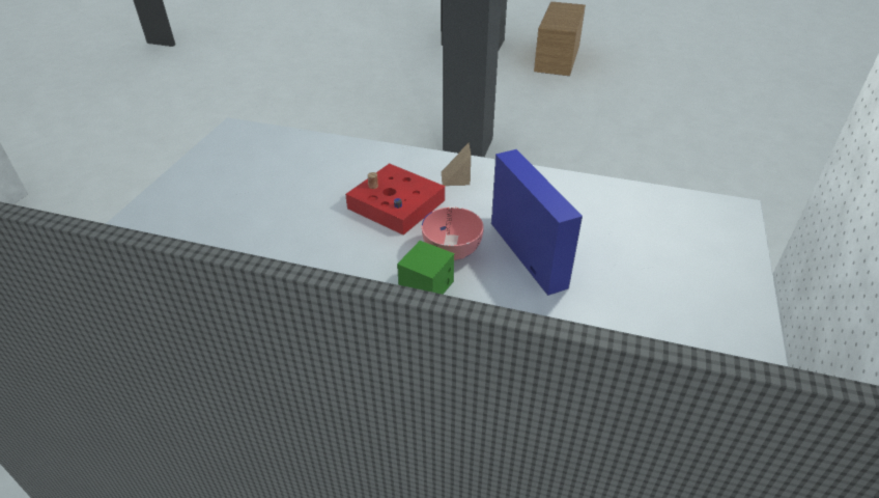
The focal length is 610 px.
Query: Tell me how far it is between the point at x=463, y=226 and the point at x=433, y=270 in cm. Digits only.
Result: 17.6
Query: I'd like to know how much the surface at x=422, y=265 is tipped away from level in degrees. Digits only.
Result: 0
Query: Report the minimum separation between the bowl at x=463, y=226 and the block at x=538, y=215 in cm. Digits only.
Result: 4.7
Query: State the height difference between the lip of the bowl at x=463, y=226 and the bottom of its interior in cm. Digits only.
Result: 5.8
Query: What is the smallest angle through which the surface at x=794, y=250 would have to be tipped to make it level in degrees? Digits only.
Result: 90
